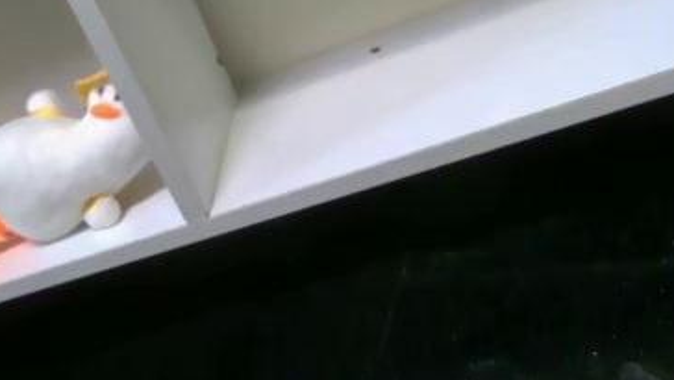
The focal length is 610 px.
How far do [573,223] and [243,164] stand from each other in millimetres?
189

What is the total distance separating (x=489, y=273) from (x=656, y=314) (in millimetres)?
80

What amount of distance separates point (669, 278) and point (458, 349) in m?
0.10

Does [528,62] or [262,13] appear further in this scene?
[262,13]

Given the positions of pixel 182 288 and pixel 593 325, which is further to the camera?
pixel 182 288

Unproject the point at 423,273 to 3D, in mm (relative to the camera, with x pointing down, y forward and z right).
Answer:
(48, 363, 48)

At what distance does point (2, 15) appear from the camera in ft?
1.32

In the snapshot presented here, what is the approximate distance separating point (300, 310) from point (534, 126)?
6.67 inches

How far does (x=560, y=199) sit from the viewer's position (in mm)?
379

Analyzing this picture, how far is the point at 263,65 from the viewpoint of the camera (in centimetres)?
48.3

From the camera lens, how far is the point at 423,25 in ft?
1.49

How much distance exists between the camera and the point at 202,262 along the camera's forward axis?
443 mm

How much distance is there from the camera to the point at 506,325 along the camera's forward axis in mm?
316

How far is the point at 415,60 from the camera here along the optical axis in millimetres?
404

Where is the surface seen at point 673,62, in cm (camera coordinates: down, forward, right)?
(-5.8, 29.3, 14.9)

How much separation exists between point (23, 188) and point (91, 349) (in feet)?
0.45

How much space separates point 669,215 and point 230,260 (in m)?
0.27

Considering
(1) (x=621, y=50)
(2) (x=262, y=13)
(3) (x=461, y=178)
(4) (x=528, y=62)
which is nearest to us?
(1) (x=621, y=50)

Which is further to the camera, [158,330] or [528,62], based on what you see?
[158,330]

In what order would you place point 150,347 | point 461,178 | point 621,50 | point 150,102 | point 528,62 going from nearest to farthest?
point 150,102, point 621,50, point 528,62, point 150,347, point 461,178

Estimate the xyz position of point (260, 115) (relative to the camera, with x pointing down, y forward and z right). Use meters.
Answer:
(-0.051, 0.416, -0.054)

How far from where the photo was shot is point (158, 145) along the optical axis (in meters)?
0.30

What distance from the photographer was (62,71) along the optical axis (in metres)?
0.43
